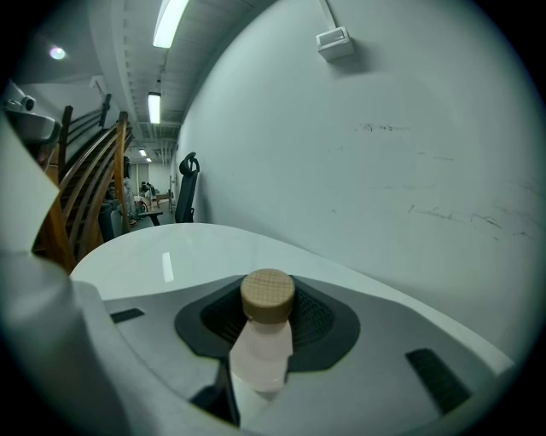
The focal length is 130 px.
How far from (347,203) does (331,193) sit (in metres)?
0.04

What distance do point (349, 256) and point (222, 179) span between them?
73.4 centimetres

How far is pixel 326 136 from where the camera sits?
0.879 feet

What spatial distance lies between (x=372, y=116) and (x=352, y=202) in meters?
0.19

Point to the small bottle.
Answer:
[262,341]

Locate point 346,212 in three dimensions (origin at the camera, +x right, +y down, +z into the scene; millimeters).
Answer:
(167, -7, 264)

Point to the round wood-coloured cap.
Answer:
(269, 295)

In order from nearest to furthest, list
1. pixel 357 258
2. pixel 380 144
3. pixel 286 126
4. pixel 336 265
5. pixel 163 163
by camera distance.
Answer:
pixel 380 144, pixel 357 258, pixel 336 265, pixel 286 126, pixel 163 163

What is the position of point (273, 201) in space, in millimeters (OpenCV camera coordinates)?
(5, -48, 433)

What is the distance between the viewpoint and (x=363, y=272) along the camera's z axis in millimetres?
245

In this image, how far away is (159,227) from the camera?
44.4cm

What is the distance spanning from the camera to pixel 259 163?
1.506 ft

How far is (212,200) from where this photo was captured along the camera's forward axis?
90.6 cm

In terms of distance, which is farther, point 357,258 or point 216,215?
point 216,215

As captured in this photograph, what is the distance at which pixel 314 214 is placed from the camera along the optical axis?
1.072 feet

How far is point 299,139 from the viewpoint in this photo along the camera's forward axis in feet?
1.05

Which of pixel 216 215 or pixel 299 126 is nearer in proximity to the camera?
pixel 299 126

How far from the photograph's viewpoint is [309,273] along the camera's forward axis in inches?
10.47

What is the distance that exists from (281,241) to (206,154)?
93.8 centimetres
